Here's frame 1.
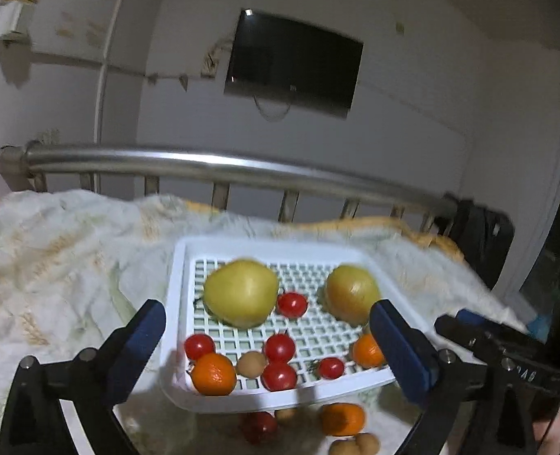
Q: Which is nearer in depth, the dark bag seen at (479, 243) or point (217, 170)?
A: point (217, 170)
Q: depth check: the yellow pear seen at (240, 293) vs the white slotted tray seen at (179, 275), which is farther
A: white slotted tray
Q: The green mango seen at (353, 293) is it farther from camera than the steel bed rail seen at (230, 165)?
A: no
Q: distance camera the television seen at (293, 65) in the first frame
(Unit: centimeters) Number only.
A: 117.8
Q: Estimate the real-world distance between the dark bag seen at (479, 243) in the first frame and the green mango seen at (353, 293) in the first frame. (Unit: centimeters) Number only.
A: 67.2
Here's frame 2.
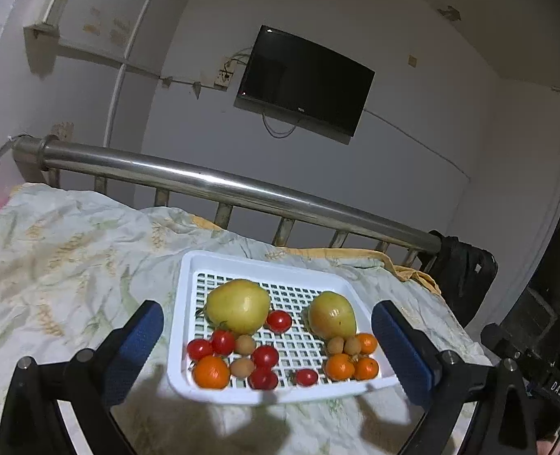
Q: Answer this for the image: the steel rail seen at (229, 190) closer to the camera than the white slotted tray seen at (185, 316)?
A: no
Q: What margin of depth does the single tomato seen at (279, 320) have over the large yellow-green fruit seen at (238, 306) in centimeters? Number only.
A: 4.9
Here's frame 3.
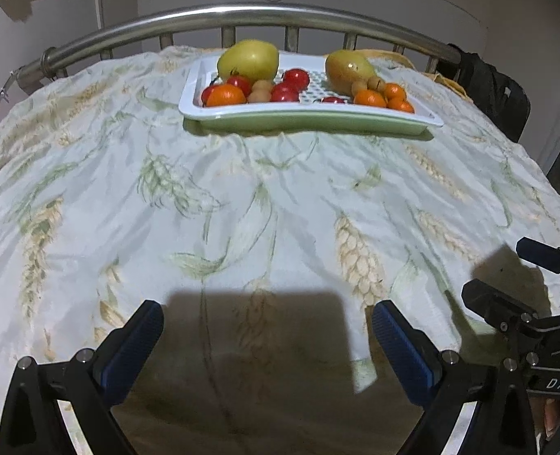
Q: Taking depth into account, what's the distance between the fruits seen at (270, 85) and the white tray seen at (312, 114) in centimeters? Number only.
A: 7.8
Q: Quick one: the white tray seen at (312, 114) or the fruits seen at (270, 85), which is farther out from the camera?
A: fruits
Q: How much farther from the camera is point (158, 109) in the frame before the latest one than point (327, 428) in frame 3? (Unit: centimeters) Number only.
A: 116.6
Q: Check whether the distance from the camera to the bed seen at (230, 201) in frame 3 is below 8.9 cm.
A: no
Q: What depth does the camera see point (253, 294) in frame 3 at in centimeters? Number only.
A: 12.3
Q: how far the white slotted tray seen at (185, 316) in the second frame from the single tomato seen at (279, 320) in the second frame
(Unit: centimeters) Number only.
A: 12.5
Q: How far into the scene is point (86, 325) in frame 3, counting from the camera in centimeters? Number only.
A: 9.7
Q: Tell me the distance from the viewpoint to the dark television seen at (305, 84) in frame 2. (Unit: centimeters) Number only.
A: 126.2
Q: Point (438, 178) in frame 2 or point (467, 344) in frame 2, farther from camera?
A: point (438, 178) in frame 2
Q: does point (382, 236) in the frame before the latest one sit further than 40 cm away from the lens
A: yes
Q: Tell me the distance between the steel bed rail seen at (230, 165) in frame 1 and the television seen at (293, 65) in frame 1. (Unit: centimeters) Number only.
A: 109.6
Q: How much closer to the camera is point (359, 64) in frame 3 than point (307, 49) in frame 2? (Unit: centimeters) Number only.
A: 88.9
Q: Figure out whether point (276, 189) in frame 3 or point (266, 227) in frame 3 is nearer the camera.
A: point (266, 227) in frame 3
